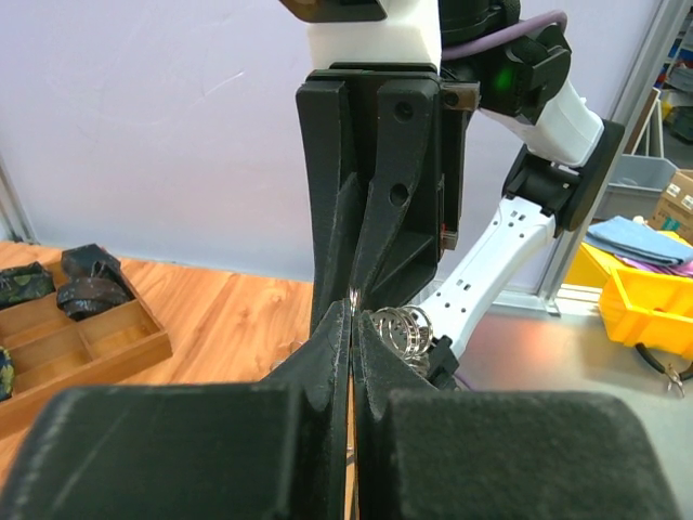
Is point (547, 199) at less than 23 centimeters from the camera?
nope

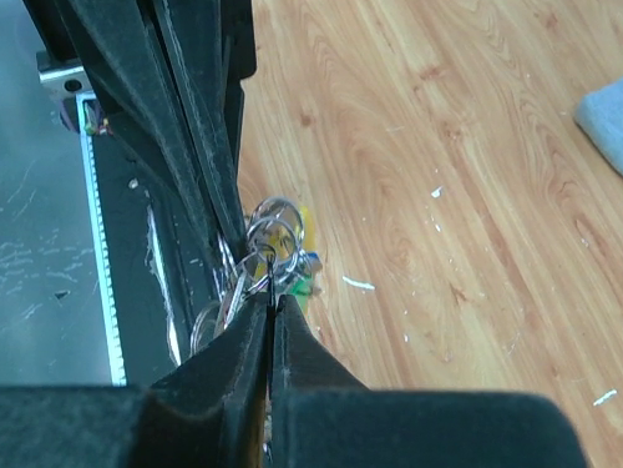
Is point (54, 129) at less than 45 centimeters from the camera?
nope

